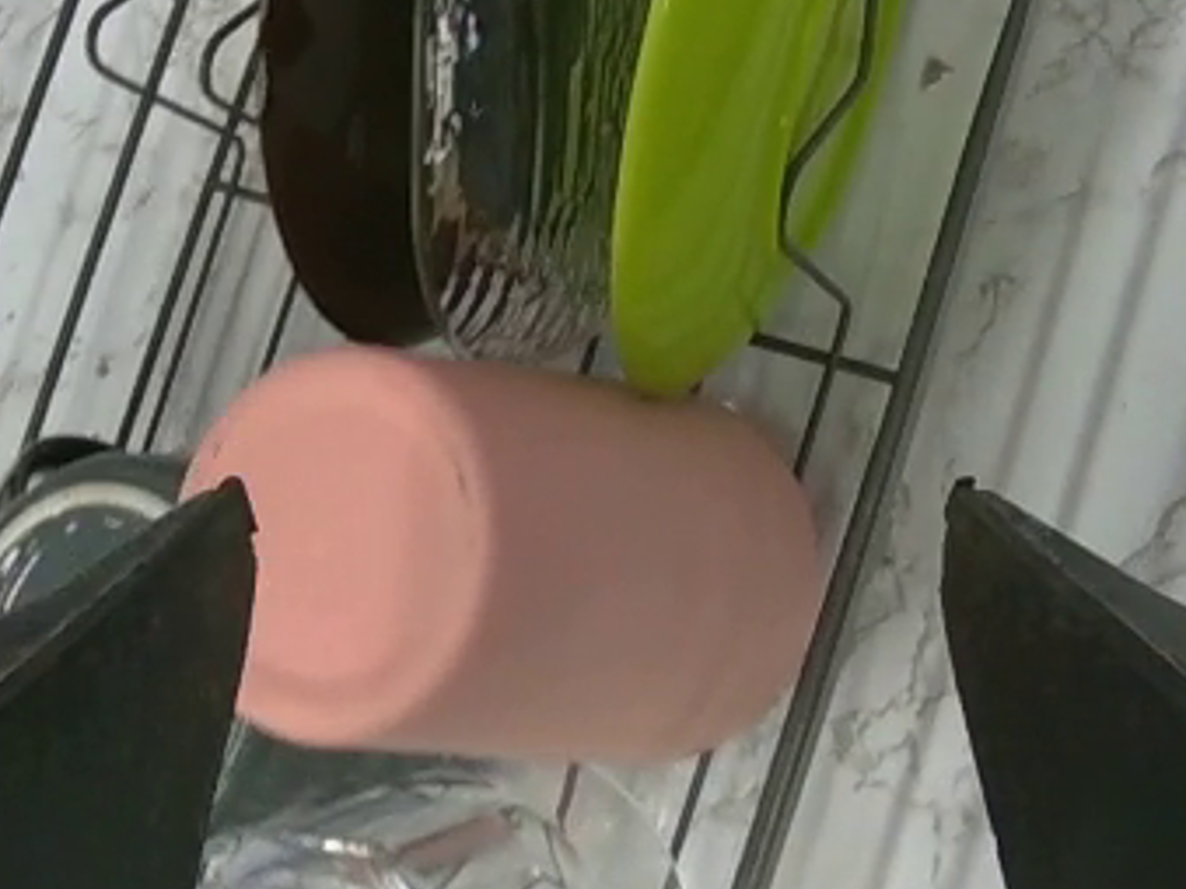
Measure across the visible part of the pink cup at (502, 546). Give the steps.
Real size ≈ 6.2 cm
Edges: (491, 752), (513, 368)
Apparent size = sqrt((513 - 491)^2 + (752 - 368)^2) = 385 px
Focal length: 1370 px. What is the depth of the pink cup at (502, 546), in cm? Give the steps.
Depth = focal length * real size / apparent size = 1370 * 6.2 / 385 = 22.1 cm
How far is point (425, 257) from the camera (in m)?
0.25
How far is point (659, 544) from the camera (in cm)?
24.0
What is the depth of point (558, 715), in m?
0.23
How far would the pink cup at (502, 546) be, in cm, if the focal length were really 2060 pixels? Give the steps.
Depth = focal length * real size / apparent size = 2060 * 6.2 / 385 = 33.2 cm
